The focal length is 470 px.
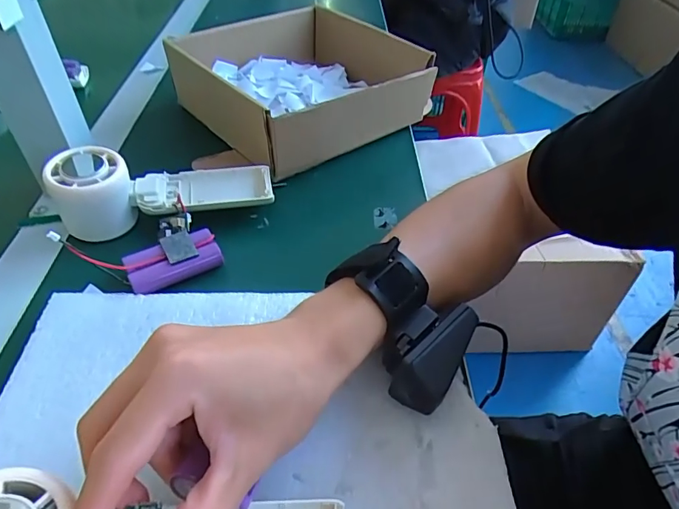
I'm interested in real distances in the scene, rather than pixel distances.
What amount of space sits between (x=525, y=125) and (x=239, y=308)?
2.47 meters

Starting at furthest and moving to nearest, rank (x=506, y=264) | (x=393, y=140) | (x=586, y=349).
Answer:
(x=586, y=349) → (x=393, y=140) → (x=506, y=264)

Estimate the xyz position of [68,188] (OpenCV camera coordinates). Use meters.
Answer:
(-0.194, -0.047, 0.346)

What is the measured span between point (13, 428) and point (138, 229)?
174 mm

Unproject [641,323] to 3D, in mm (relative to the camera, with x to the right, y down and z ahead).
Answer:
(823, 188, 1257)

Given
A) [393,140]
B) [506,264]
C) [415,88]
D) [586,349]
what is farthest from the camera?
[586,349]

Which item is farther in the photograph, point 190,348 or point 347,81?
point 347,81

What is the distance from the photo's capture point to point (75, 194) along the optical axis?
1.148ft

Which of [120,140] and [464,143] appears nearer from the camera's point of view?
[120,140]

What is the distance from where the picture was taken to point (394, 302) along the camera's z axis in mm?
258

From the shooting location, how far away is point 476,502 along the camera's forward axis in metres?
0.24

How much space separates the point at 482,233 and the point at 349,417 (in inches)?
5.96

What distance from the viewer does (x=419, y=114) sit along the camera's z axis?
50.1 cm

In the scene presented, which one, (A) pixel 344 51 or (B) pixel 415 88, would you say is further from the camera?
(A) pixel 344 51

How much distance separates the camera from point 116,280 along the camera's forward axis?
0.33 meters

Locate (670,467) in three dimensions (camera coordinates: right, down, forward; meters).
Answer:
(0.176, 0.113, 0.246)

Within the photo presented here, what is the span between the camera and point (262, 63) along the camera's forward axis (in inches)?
22.05

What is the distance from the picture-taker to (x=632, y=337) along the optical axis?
48.98 inches

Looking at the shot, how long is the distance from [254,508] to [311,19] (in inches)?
20.27

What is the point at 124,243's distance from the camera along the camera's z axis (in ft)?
1.27

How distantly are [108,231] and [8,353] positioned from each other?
0.376ft

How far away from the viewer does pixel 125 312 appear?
319 mm

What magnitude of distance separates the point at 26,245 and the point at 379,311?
292mm
